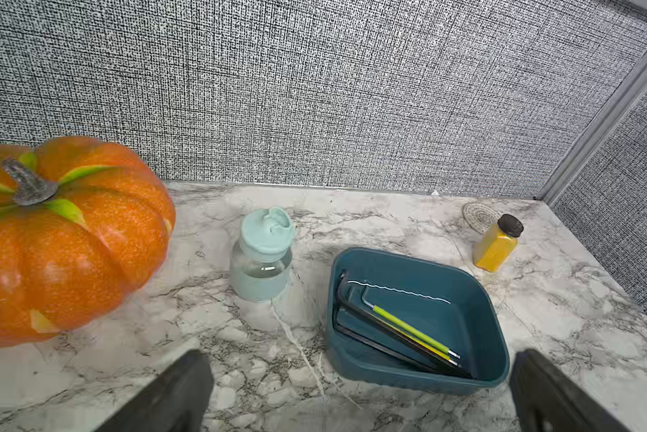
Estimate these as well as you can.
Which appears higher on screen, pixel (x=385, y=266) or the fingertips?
In the photo, pixel (x=385, y=266) appears higher than the fingertips.
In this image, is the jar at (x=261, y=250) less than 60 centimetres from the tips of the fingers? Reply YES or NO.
YES.
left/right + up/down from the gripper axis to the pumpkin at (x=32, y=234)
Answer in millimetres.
It's 283 millimetres to the left and 75 millimetres down in the gripper's frame.
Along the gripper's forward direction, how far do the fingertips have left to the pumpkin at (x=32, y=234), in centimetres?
About 16.7 centimetres.
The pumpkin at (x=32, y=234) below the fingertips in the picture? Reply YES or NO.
NO.
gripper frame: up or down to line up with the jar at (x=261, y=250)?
In gripper coordinates, pointing straight at the jar at (x=261, y=250) requires the gripper to move down.
